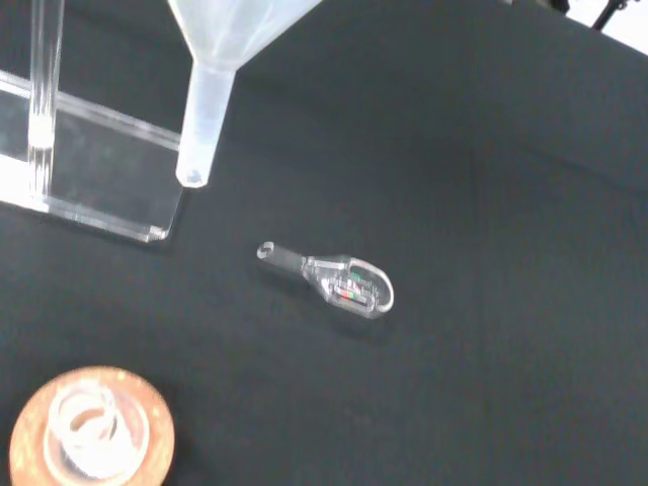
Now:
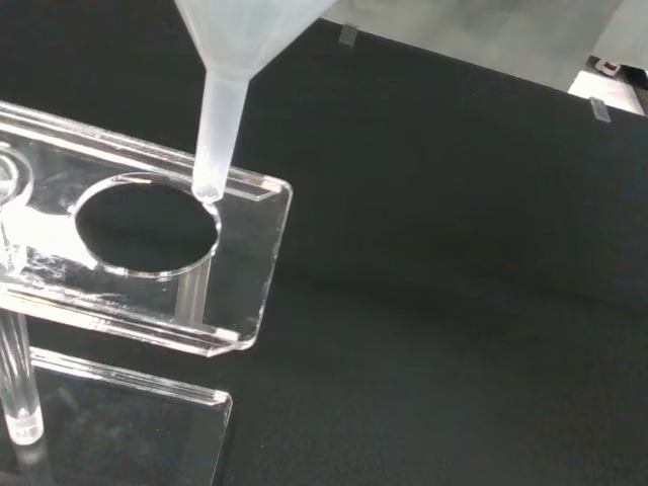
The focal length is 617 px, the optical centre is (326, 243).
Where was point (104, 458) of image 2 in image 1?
[100, 166]
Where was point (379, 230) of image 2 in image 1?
[312, 55]
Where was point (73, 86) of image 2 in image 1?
out of view
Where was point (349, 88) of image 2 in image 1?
out of view
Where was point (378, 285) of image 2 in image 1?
[309, 93]
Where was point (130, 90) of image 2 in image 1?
out of view
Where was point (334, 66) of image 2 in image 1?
out of view
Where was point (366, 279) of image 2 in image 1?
[299, 88]
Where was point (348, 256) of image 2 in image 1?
[287, 69]
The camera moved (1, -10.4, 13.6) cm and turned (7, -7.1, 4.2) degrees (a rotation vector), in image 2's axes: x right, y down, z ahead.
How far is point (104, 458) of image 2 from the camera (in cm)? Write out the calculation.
In image 1: (100, 166)
Lens distortion: small
Corrected for the turn = (100, 166) rotated by (-7, 7.1, -4.2) degrees = (182, 256)
Parallax in y = 256 - 458 = -202 px
Pixels from centre = 256 - 243 = 13 px
Depth = (focal length * move down - pixels from centre * move ahead) / parallax = (617 * (-10.4) - 13 * 13.6) / (-202) = (-6416.8 - 176.8) / (-202) = -6593.6 / (-202) = 32.6 cm
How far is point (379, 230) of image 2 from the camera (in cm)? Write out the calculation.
In image 1: (312, 55)
Lens distortion: small
Corrected for the turn = (312, 55) rotated by (-7, 7.1, -4.2) degrees = (377, 133)
Parallax in y = 133 - 230 = -97 px
Pixels from centre = 133 - 243 = -110 px
Depth = (focal length * move down - pixels from centre * move ahead) / parallax = (617 * (-10.4) - (-110) * 13.6) / (-97) = (-6416.8 - (-1496)) / (-97) = -4920.8 / (-97) = 50.7 cm
